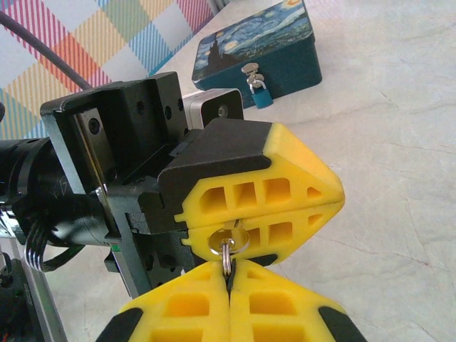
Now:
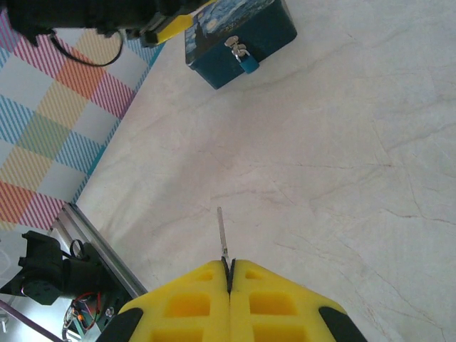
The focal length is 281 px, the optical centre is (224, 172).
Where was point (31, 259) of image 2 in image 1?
moved
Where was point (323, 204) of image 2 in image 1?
[330, 292]
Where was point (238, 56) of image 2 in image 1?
[252, 86]
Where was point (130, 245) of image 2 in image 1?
[68, 277]
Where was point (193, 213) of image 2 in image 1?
hidden
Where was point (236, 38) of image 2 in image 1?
[256, 65]
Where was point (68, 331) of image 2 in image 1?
out of view
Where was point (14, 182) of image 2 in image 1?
out of view
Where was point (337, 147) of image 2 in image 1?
[356, 221]
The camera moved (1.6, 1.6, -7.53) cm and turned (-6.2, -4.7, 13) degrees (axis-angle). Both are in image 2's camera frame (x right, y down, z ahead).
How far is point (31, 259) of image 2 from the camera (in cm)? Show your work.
In image 1: it moved, so can't triangulate
Estimated depth ≈ 39.0 cm
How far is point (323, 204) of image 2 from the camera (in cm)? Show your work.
In image 1: (330, 292)
Lens distortion: small
Without the rotation = (330, 292) rotated by (6.2, 4.7, -13) degrees = (374, 232)
Parallax in x = 374 - 323 = 51 px
Pixels from centre = 374 - 224 = 150 px
Depth = (focal length * move right - pixels from centre * move ahead) / parallax = (281 * 1.6 - 150 * (-7.53)) / 51 = (449.6 - (-1129.5)) / 51 = 1579.1 / 51 = 31.0 cm
